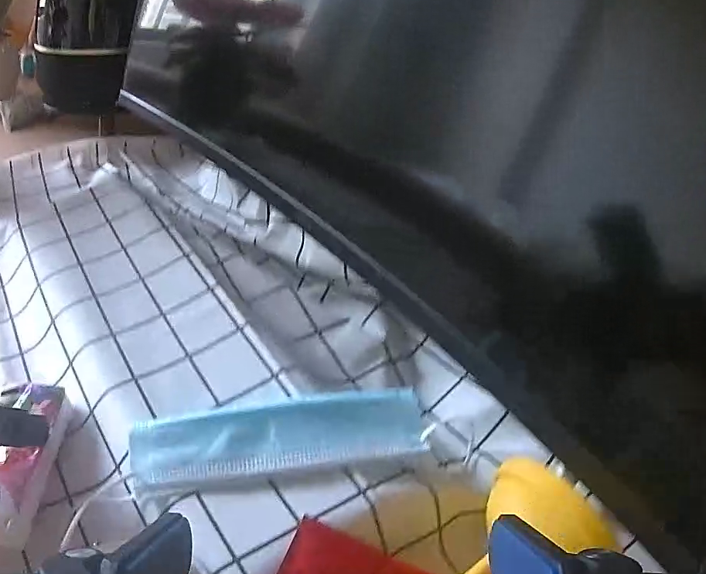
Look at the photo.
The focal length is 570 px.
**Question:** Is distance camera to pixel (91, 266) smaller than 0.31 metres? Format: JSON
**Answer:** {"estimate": false}

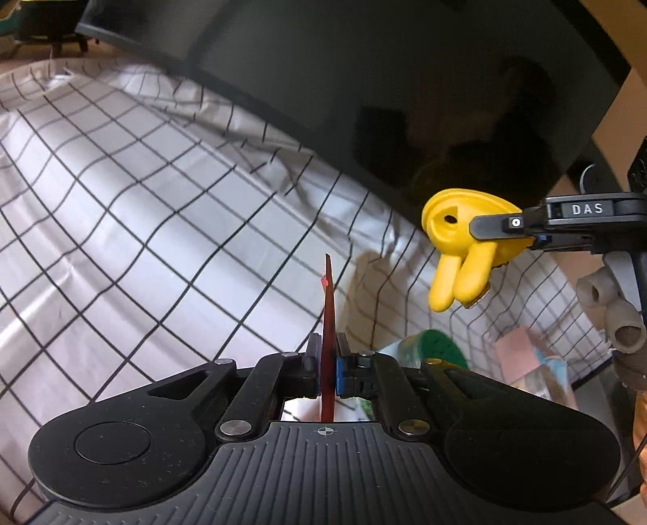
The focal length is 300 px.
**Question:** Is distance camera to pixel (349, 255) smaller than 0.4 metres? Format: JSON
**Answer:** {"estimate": true}

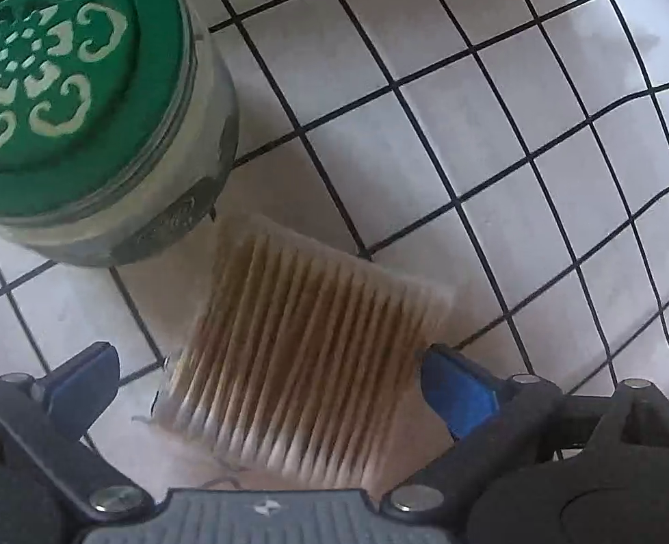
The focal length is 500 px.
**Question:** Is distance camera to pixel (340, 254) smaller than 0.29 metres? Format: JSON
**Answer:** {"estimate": true}

